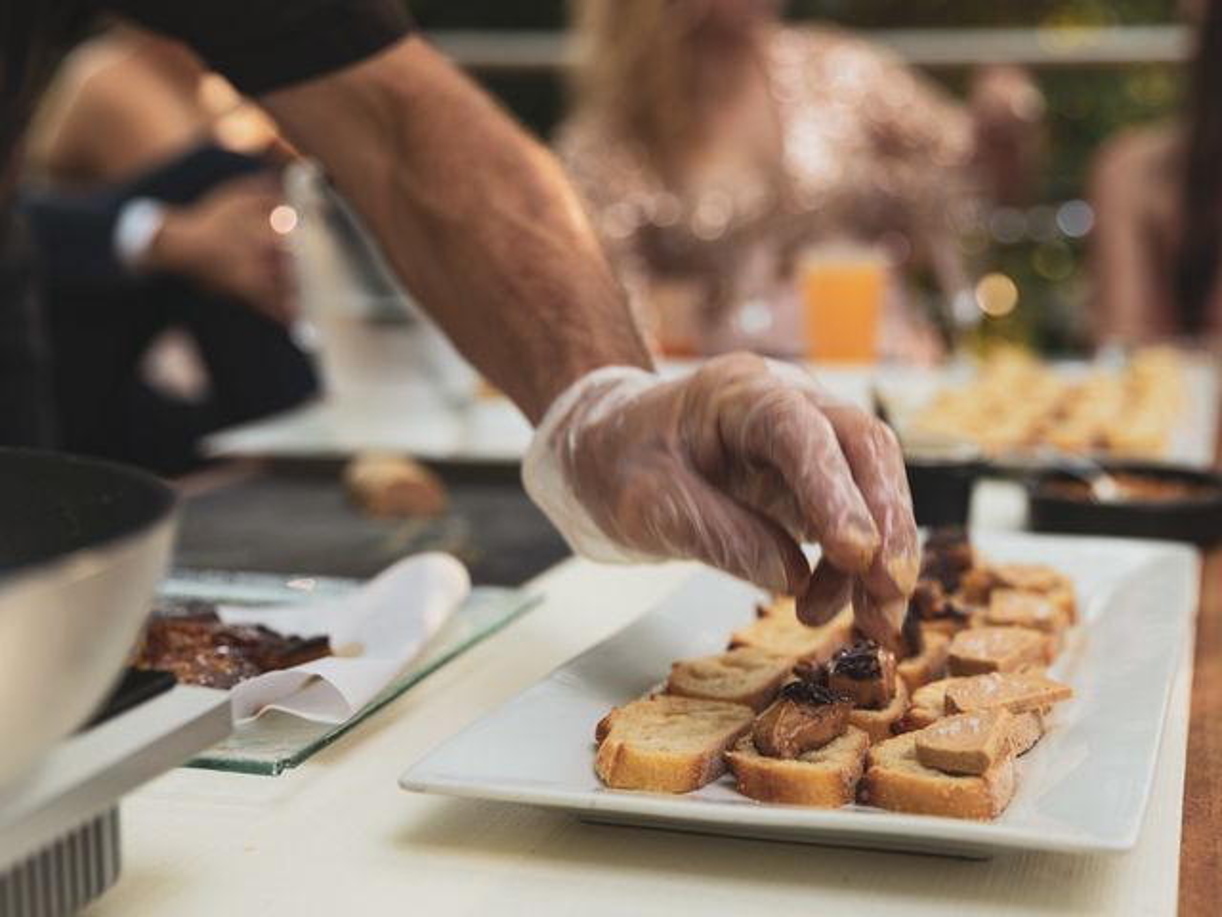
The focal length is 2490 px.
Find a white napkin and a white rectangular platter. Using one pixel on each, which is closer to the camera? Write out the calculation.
White napkin: at (354, 637), depth ≈ 110.4 cm
White rectangular platter: at (1053, 774), depth ≈ 90.9 cm
Compare the depths: 90.9 < 110.4
Closer: white rectangular platter
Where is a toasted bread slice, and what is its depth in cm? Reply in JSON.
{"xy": [667, 742], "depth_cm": 91.1}
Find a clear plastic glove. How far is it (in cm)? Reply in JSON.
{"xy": [734, 484], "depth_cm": 99.5}
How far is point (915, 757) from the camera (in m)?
0.90
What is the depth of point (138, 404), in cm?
251.3
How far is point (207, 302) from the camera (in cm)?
244.5
